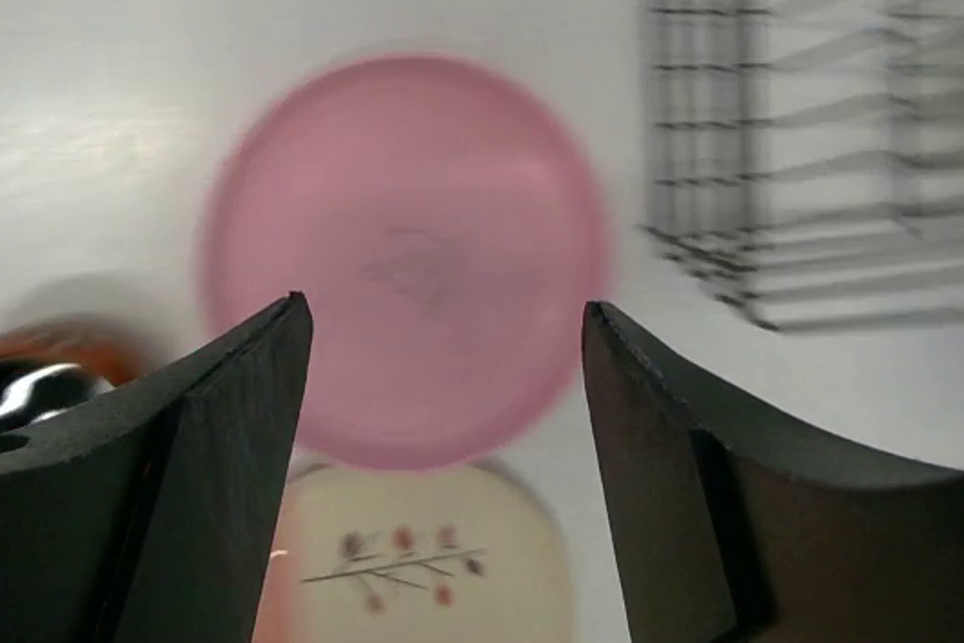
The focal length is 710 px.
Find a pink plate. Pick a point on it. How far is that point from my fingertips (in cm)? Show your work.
Where the fingertips would meet: at (442, 312), depth ≈ 14.9 cm
Pink plate: at (411, 191), depth ≈ 35.3 cm
Forward = object depth - fingertip depth = 35.3 - 14.9 = 20.4 cm
Right of the fingertips ≈ -2.4 cm
Down from the fingertips ≈ -3.6 cm
Straight-line distance = √(forward² + right² + down²) = √(20.4² + (-2.4)² + (-3.6)²) = 20.9 cm
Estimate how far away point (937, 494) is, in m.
0.041
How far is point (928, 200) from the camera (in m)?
0.462
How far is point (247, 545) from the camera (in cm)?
11.2
